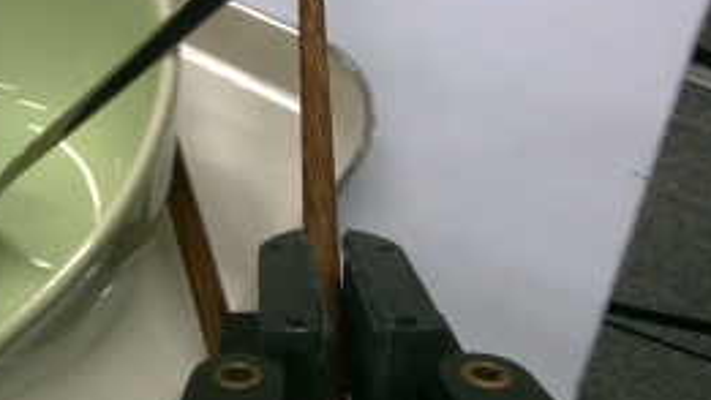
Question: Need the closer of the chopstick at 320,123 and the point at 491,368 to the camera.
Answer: The point at 491,368.

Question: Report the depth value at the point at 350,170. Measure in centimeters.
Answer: 14.7 cm.

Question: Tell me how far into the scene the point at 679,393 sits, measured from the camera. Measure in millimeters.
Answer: 810 mm.

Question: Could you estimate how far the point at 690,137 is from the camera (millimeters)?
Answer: 1032 mm.

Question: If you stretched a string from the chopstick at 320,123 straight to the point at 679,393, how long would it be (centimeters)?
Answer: 85.1 cm.

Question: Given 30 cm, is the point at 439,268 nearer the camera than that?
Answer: Yes.

